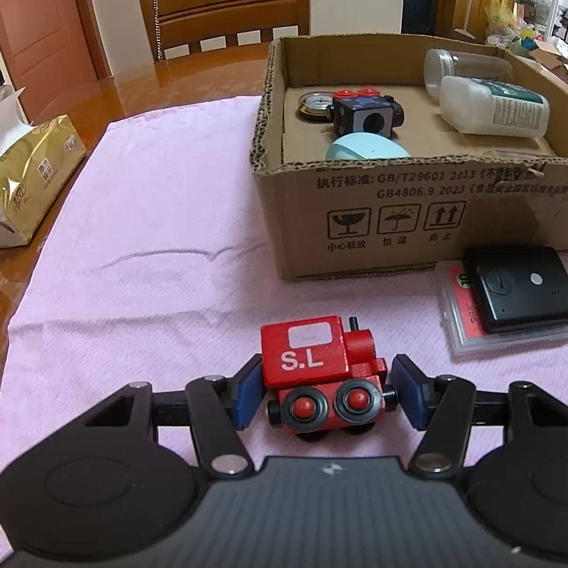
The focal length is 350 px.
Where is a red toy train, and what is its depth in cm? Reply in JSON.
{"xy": [321, 377], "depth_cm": 12.8}
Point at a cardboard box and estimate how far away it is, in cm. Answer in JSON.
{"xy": [452, 214], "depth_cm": 16.0}
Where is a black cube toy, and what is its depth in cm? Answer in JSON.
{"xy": [366, 116], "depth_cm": 21.8}
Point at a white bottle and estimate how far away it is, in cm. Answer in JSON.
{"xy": [493, 107], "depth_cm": 22.2}
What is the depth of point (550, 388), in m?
0.15
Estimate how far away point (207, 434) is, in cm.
7.0
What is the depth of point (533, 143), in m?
0.25
